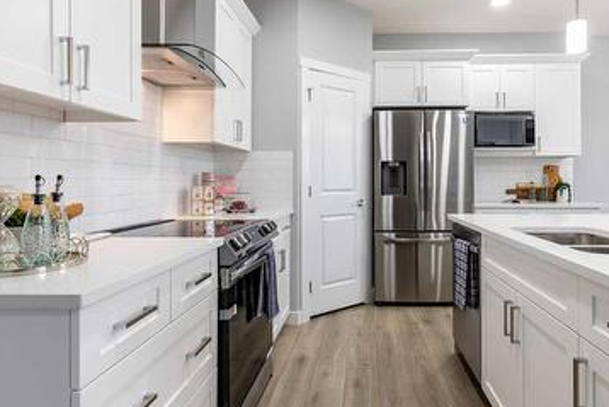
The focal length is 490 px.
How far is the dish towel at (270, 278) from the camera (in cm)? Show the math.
Edges: (269, 245), (271, 319)
Actual span ≈ 38.3 cm
Span in the image = √((271 - 269)² + (319 - 245)²) = 74 px
Depth = focal length · actual span / span in the image = 490 · 38.3 / 74 = 253.6 cm
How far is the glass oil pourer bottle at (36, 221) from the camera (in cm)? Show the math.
Edges: (35, 175), (37, 269)
Actual span ≈ 24.0 cm
Span in the image = √((37 - 35)² + (269 - 175)²) = 94 px
Depth = focal length · actual span / span in the image = 490 · 24.0 / 94 = 125.1 cm
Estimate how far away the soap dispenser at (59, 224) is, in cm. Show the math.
Edges: (56, 175), (63, 263)
Actual span ≈ 24.5 cm
Span in the image = √((63 - 56)² + (263 - 175)²) = 88 px
Depth = focal length · actual span / span in the image = 490 · 24.5 / 88 = 136.4 cm
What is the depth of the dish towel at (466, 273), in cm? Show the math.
Edges: (466, 239), (466, 308)
Actual span ≈ 37.8 cm
Span in the image = 308 - 239 = 69 px
Depth = focal length · actual span / span in the image = 490 · 37.8 / 69 = 268.4 cm
